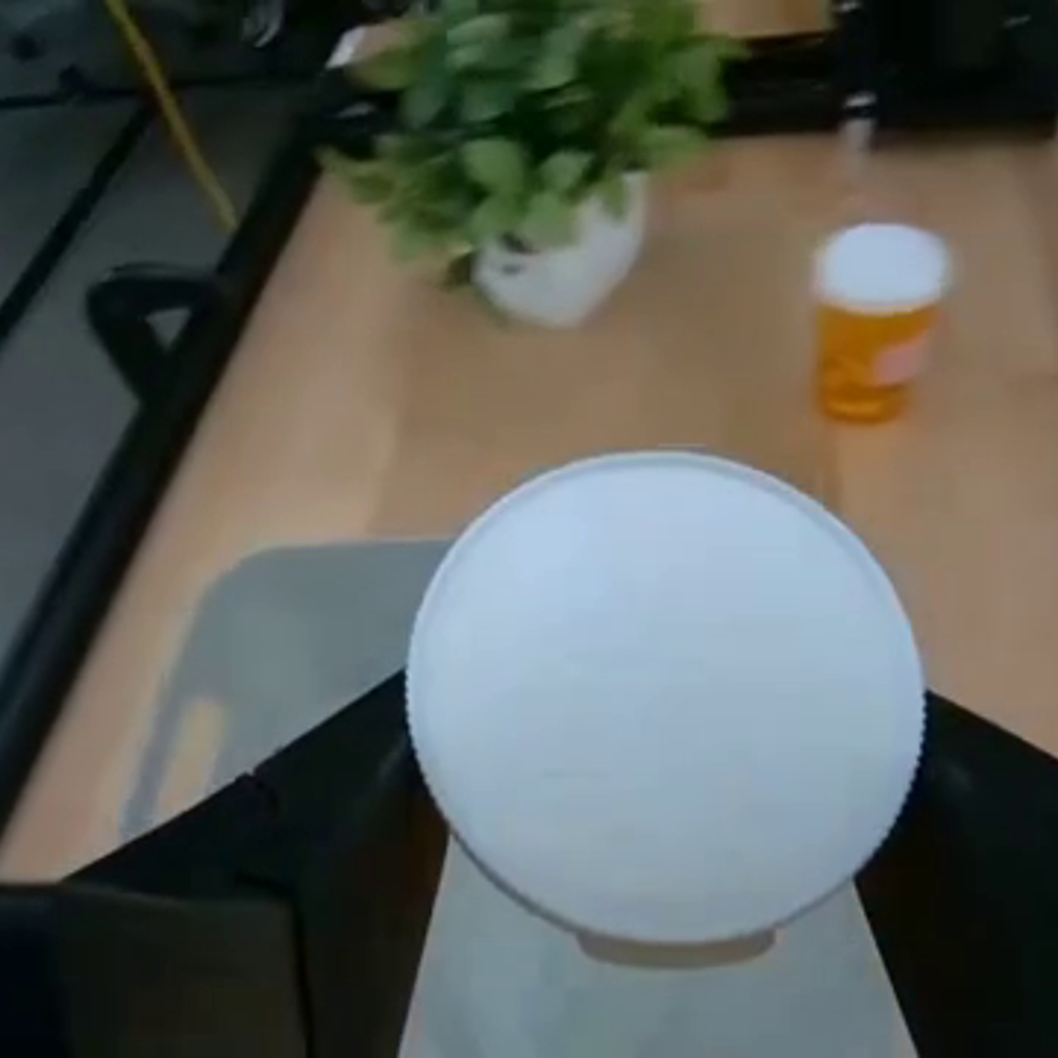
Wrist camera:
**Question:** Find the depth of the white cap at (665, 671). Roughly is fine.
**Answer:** Roughly 8 cm.

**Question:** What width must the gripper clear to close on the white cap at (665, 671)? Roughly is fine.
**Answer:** Around 4 cm across.

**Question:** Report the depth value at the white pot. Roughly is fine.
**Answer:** 41 cm or so.

